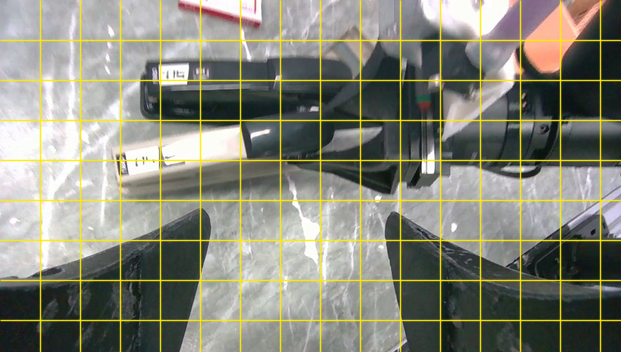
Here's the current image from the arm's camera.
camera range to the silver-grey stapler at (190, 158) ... 20.0 cm
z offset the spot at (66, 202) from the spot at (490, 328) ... 14.1 cm
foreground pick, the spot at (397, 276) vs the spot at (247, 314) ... the spot at (397, 276)
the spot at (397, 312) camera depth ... 30.3 cm
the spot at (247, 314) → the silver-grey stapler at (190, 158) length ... 12.9 cm
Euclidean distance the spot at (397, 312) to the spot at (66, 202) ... 28.6 cm
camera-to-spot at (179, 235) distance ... 11.6 cm
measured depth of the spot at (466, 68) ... 11.5 cm
